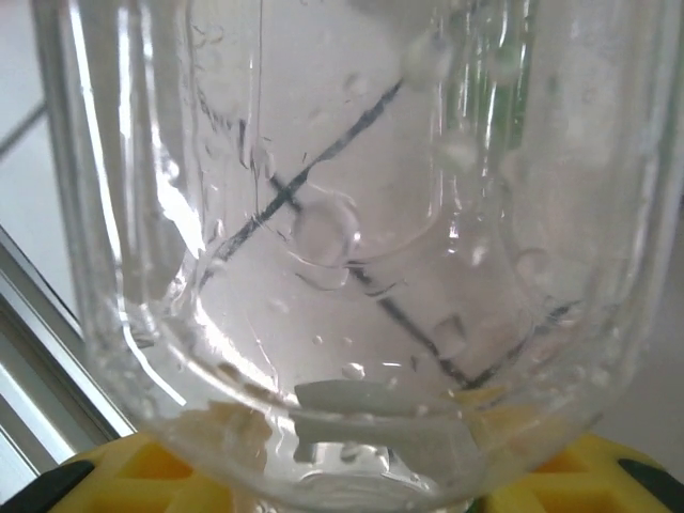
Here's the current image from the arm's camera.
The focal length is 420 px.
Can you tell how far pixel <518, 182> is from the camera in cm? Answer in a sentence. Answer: It's roughly 15.8 cm from the lens.
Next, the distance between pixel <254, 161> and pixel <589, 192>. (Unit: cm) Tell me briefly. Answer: About 12.9 cm apart.
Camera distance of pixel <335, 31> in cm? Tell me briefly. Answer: 16.2 cm, roughly.
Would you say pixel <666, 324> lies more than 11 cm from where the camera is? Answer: yes
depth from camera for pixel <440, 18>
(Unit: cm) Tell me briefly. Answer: Roughly 16.0 cm from the viewpoint.
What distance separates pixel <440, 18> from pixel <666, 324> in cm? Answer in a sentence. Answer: They're about 14.0 cm apart.
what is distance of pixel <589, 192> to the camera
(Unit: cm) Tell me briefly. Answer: Depth: 16.1 cm.
